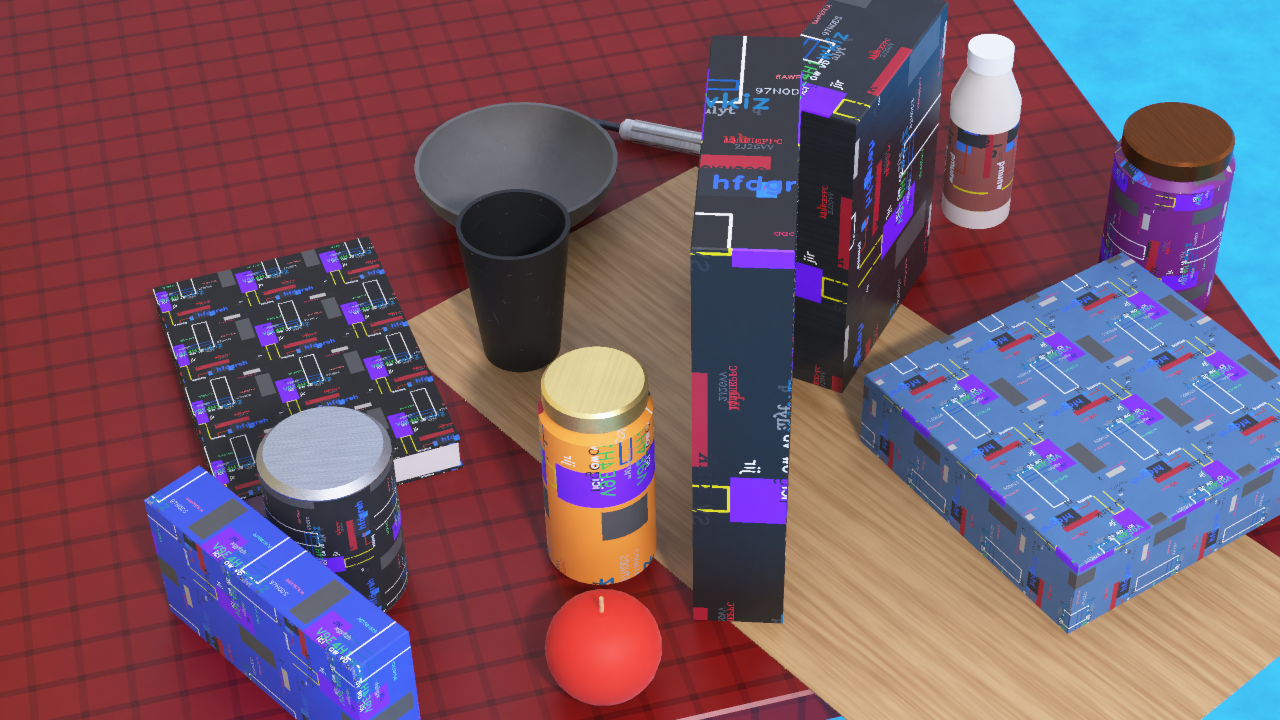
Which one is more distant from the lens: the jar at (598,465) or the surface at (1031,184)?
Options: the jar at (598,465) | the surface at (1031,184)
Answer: the surface at (1031,184)
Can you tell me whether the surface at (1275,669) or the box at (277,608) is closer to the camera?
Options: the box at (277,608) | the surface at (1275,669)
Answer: the box at (277,608)
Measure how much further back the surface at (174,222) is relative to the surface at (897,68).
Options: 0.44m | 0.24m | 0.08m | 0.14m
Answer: 0.24m
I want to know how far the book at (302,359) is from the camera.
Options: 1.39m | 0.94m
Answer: 1.39m
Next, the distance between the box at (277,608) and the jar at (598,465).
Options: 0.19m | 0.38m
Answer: 0.19m
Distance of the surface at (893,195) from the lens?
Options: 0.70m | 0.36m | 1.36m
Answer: 1.36m
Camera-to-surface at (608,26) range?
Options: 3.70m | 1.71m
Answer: 1.71m
